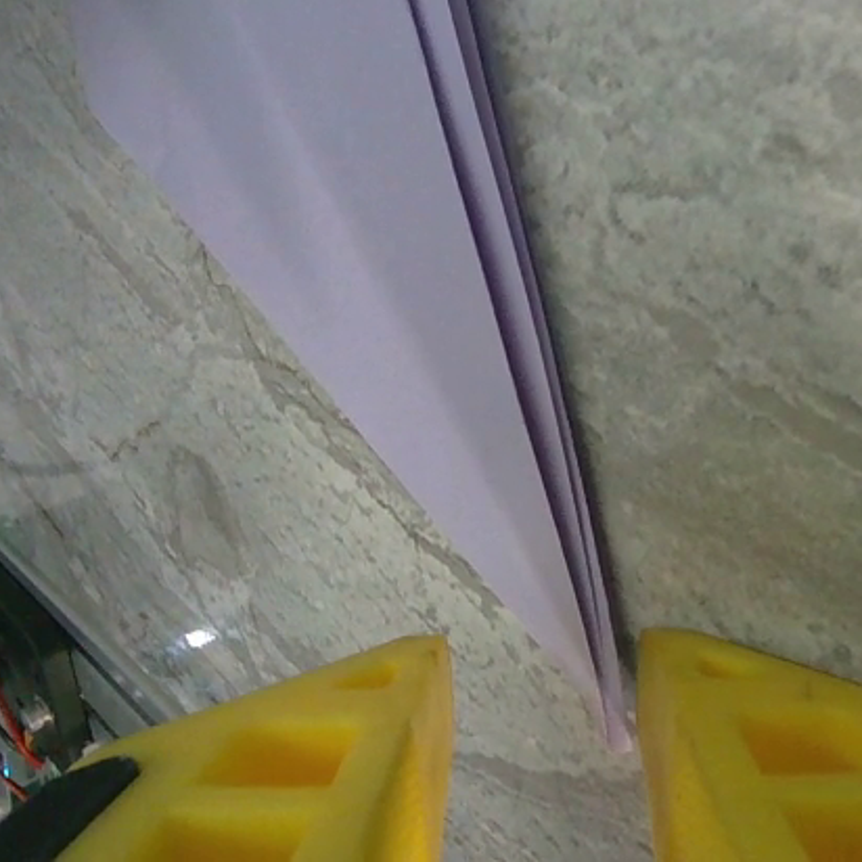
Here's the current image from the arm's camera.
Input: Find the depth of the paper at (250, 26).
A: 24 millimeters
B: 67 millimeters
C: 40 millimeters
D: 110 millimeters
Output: D
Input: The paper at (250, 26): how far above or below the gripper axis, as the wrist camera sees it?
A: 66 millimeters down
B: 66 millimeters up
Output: B
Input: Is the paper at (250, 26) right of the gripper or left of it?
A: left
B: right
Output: A
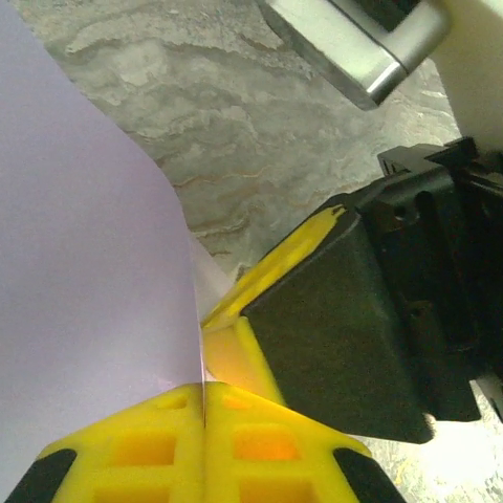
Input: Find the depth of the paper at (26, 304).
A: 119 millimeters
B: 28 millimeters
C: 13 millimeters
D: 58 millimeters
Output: A
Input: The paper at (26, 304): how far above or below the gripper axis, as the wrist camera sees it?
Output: 6 millimeters up.
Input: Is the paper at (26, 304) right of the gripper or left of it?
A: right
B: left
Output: B
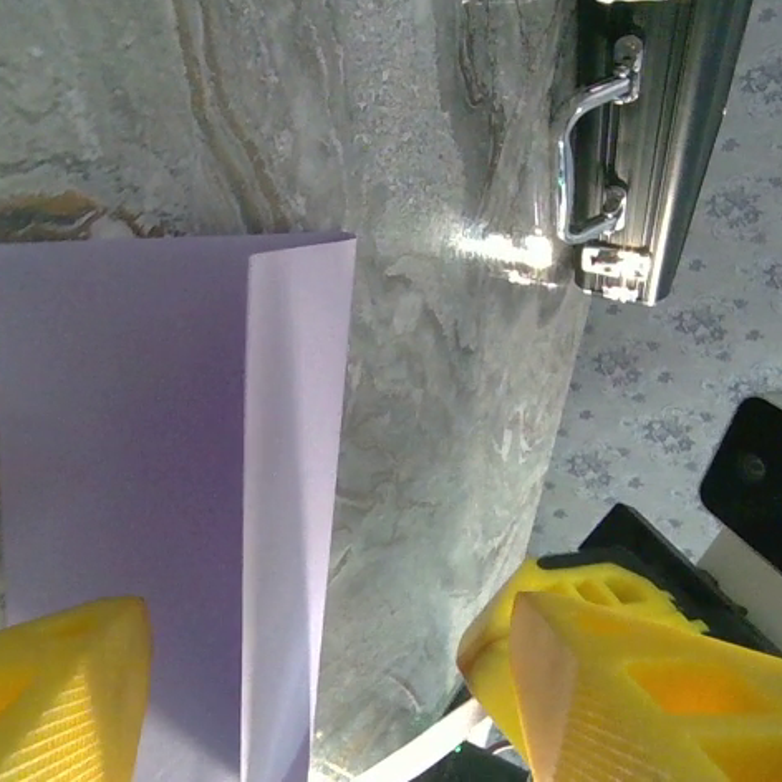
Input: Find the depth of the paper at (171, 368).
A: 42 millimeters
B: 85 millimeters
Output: B
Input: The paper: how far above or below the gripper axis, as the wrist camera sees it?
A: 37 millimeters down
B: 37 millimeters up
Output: B
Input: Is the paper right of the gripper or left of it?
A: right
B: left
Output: B
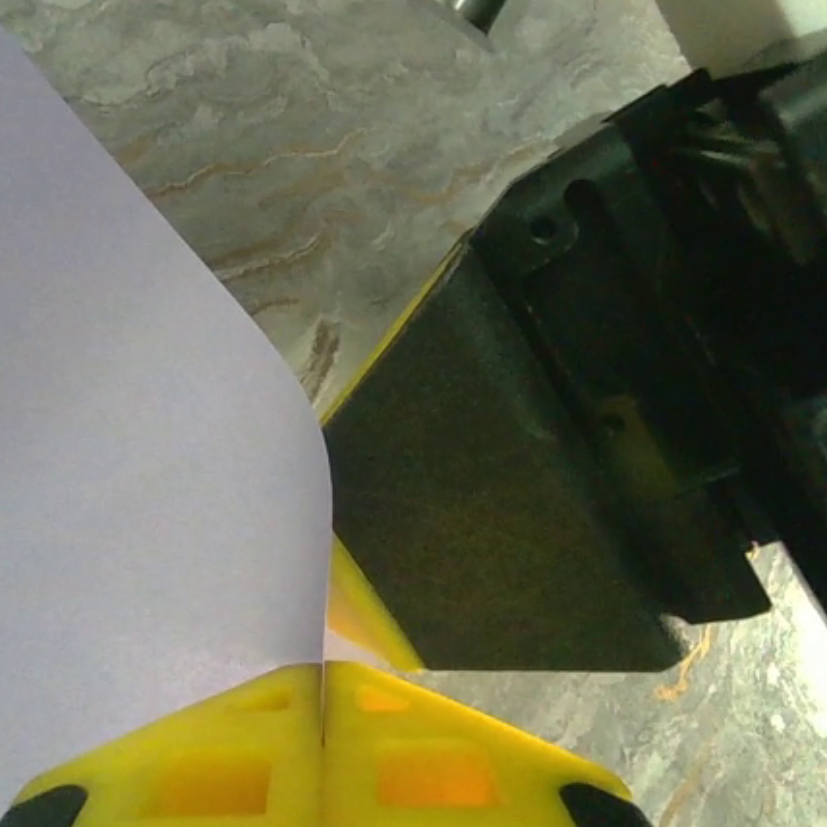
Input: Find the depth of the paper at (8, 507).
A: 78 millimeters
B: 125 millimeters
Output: B
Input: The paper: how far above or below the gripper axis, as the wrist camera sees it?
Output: 5 millimeters up.
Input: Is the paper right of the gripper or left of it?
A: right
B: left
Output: B
